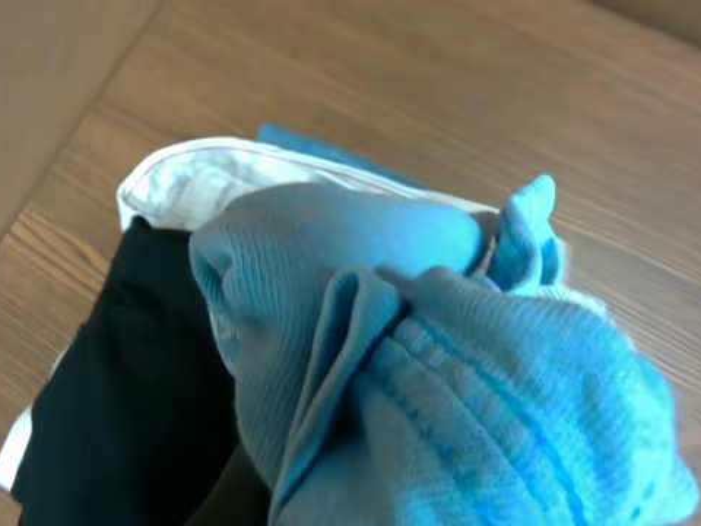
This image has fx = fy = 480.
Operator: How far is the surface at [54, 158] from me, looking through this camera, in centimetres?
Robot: 37.3 cm
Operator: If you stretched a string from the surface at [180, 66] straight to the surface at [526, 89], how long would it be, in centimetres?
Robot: 28.5 cm
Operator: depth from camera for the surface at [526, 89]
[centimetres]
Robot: 38.3 cm
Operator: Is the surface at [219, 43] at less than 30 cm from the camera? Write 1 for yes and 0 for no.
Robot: 0
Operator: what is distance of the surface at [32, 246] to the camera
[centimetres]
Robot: 36.9 cm
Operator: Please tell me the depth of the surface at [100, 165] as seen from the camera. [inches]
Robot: 14.9 in
